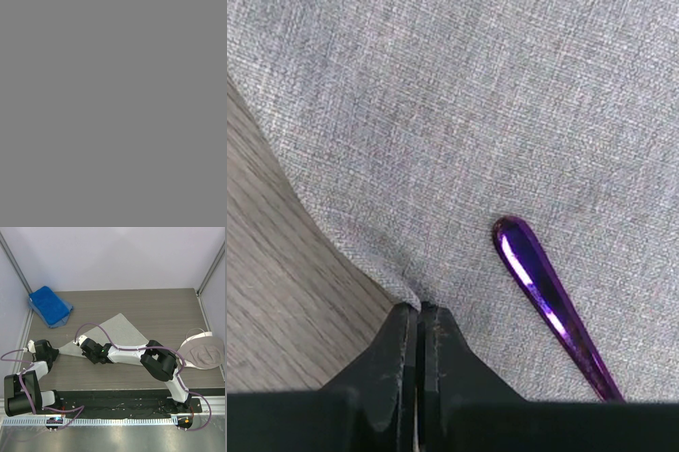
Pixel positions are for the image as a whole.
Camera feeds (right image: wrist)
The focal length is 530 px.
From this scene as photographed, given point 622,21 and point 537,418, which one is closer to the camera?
point 537,418

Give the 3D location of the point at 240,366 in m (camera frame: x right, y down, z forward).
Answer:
(-0.060, 0.039, 0.145)

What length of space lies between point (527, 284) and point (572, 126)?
0.146 feet

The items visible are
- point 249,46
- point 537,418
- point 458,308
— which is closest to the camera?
point 537,418

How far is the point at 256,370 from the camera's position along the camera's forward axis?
0.146 m

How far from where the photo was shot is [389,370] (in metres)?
0.093

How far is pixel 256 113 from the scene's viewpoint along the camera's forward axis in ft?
0.436

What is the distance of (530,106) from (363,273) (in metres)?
0.064

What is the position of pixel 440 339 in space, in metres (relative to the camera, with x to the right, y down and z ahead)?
(-0.003, 0.024, 0.112)

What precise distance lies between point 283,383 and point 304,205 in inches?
2.03

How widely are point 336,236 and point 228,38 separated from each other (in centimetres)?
5.5

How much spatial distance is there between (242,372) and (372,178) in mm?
66

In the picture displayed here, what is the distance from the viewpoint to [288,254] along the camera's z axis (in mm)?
143

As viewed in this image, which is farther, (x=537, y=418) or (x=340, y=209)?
(x=340, y=209)

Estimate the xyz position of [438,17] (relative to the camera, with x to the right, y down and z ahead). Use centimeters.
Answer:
(-0.4, -5.2, 13.7)

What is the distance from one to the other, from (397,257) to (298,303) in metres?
0.031

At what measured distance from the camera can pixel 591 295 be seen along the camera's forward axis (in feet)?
0.506

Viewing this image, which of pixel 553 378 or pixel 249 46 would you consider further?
pixel 553 378

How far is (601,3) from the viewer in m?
0.142

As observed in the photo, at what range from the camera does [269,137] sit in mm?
134

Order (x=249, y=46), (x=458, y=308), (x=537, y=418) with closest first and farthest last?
(x=537, y=418) < (x=249, y=46) < (x=458, y=308)

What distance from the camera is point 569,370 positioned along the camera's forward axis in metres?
0.157

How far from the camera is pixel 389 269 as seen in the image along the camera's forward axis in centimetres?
14.5
